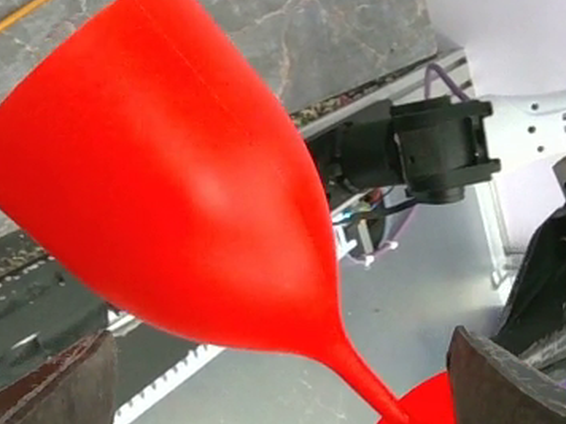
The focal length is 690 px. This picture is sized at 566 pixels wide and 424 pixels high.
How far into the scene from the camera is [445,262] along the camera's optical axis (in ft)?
2.666

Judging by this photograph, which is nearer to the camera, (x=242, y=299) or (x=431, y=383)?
(x=242, y=299)

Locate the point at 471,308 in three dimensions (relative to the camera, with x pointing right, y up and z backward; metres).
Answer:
(0.237, -0.123, -0.858)

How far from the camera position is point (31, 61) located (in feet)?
1.437

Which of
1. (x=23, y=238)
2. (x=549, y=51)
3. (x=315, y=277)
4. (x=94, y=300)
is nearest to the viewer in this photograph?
(x=315, y=277)

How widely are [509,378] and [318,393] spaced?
527 millimetres

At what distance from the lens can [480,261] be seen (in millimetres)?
887

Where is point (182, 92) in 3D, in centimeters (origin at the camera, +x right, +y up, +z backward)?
(-2.5, 2.9, -17.2)

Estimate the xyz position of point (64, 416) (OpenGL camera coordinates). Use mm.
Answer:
(-36, -34, -111)

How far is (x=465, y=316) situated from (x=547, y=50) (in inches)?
13.13

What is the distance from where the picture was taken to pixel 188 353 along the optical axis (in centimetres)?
50.7

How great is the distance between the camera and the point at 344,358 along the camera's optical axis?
21.4 cm

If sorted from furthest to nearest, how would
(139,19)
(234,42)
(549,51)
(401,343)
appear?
(549,51) → (401,343) → (234,42) → (139,19)

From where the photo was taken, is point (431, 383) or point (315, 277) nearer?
point (315, 277)

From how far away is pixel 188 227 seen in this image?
175 millimetres

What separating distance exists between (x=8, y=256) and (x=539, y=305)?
0.311m

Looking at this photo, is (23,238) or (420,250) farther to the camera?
(420,250)

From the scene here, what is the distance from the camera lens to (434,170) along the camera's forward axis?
1.831 ft

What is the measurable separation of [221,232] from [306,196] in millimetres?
30

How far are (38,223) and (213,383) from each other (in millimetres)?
367

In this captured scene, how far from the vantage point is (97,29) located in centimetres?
16.6

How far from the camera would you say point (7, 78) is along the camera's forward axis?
42.5 centimetres

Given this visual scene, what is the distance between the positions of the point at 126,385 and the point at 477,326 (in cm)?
53.6
